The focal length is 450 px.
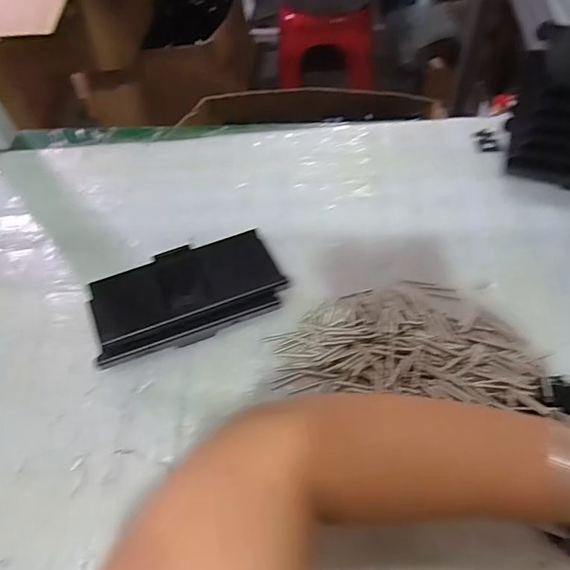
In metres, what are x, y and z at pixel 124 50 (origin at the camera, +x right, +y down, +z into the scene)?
(-0.465, -0.682, 1.307)

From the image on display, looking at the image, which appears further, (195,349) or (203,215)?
(203,215)

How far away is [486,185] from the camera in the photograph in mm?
487

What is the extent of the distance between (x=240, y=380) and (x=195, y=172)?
0.262 meters

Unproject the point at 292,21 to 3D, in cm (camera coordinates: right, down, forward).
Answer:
(2.4, -82.4, 140.4)

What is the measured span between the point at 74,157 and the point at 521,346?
0.542 m

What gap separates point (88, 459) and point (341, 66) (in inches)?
56.59

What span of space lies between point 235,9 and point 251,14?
27.64 inches

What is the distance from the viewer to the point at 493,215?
0.467 metres

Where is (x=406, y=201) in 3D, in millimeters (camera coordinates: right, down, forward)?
(134, -93, 496)

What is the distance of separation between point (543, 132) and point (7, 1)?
4.085ft

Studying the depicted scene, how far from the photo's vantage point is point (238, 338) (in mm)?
417

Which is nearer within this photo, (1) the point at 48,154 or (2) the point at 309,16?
(1) the point at 48,154

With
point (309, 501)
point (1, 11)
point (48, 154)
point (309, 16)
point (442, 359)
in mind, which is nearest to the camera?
point (309, 501)

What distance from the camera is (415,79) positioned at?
5.775ft

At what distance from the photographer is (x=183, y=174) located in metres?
0.527

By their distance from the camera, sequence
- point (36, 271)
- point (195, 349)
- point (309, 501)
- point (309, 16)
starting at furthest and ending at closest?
point (309, 16) → point (36, 271) → point (195, 349) → point (309, 501)

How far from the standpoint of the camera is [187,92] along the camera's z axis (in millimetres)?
1465

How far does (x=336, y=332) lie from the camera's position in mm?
394

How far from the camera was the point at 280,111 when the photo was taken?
1.024m

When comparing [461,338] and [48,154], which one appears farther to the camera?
[48,154]

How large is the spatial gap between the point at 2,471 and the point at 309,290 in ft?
0.992

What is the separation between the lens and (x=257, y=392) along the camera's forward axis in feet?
1.254
